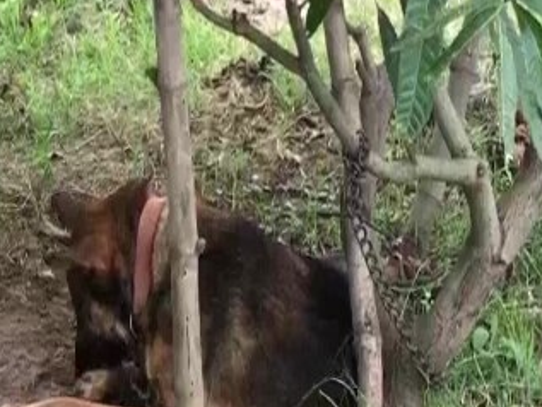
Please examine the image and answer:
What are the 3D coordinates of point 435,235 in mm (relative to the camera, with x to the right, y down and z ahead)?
(367, 71, 3330)

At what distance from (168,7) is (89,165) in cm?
162

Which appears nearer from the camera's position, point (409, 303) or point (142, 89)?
point (409, 303)

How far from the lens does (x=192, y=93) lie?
399 centimetres

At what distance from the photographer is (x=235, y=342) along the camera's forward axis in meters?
2.84

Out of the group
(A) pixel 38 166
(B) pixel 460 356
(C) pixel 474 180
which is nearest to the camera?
(C) pixel 474 180

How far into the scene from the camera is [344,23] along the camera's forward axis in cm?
262

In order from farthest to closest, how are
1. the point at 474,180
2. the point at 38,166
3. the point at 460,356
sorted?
1. the point at 38,166
2. the point at 460,356
3. the point at 474,180

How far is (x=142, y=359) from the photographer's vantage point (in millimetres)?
2861

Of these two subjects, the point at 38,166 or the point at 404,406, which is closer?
the point at 404,406

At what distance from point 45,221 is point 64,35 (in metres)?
0.85

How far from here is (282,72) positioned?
411 centimetres

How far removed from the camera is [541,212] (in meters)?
2.83

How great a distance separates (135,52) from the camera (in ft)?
13.4

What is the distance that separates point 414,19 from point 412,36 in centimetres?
2

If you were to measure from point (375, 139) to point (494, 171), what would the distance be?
3.13 feet

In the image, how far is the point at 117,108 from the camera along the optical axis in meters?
3.87

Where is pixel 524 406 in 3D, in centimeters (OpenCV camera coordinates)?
(50, 40, 294)

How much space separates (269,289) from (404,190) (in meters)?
0.79

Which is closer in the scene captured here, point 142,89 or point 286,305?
point 286,305

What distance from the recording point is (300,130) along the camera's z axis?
3.89 metres

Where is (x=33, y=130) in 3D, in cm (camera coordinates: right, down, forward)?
(-62, -19, 382)

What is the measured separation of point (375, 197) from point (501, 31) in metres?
1.42
